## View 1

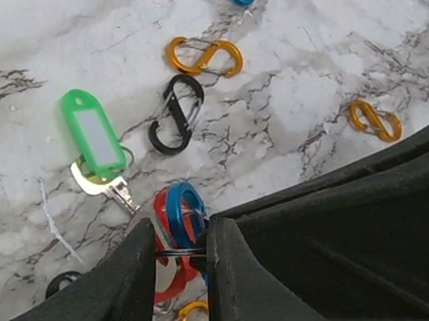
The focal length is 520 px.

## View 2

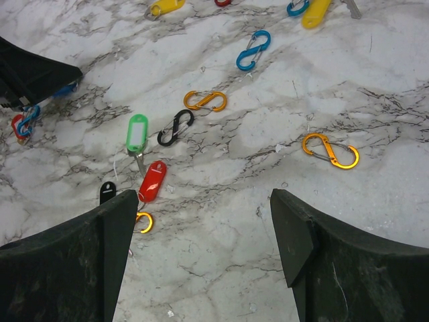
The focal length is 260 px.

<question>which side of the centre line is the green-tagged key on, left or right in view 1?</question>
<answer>Left.</answer>
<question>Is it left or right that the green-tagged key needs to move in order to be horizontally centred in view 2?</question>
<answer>Right.</answer>
